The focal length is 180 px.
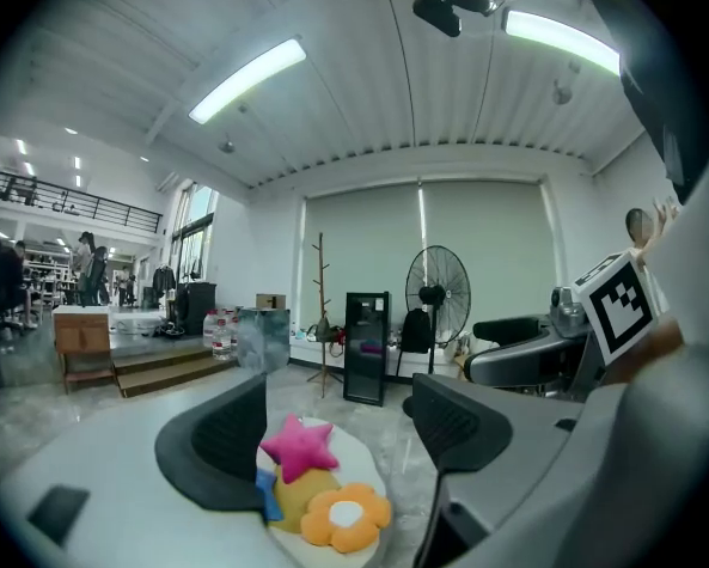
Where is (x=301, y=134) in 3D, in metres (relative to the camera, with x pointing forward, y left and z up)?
(1.932, 0.665, 1.962)

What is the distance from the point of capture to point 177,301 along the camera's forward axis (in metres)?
2.48

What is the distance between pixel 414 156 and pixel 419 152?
0.09 meters

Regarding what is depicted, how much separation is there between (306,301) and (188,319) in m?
2.08

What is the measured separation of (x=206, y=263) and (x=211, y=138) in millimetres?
3600

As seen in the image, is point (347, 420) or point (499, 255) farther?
point (499, 255)

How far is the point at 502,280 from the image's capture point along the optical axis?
1998 mm

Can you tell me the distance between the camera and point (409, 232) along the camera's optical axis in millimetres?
2408

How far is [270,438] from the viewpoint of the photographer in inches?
27.52

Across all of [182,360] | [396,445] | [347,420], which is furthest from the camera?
[182,360]

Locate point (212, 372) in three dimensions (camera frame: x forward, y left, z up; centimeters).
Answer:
(181.7, 181.6, -114.2)

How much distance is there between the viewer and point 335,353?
231.1cm

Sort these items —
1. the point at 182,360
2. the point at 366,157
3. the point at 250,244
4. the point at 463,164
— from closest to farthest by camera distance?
the point at 182,360, the point at 463,164, the point at 366,157, the point at 250,244

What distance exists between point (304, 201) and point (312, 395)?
2.96 metres

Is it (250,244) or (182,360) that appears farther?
(250,244)

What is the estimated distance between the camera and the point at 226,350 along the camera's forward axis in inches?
85.77

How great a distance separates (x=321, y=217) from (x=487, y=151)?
106.71 inches

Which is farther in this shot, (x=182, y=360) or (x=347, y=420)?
(x=182, y=360)

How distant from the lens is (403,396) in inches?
68.39

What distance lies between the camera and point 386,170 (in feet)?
7.63

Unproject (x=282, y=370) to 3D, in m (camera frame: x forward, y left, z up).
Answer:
(2.292, 0.996, -1.210)

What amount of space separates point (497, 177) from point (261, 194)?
395.9 centimetres

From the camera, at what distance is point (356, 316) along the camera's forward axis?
1.73 metres
